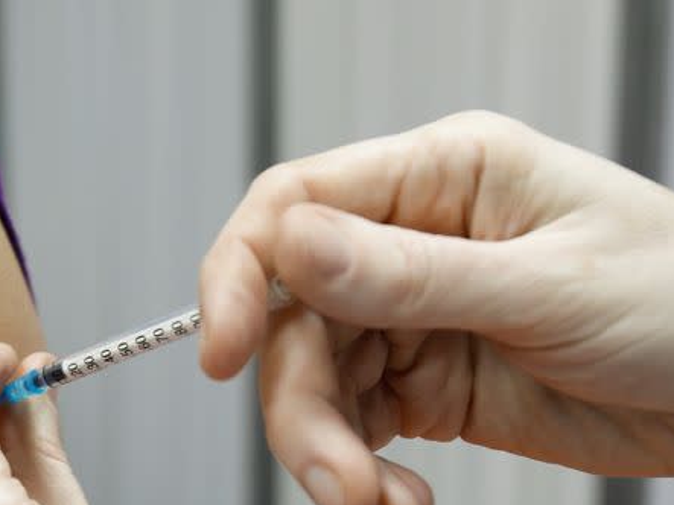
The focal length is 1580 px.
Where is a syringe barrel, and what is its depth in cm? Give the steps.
Location: (122, 347)
Endpoints: (44, 379), (200, 317)
Span in the image = sqrt((200 - 44)^2 + (379 - 317)^2) = 168 px
Actual span: about 4.3 cm
Depth = focal length * actual span / span in the image = 1580 * 4.3 / 168 = 40.4 cm
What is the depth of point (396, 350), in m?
0.447
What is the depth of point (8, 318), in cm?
43.1
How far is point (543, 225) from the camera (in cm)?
39.6
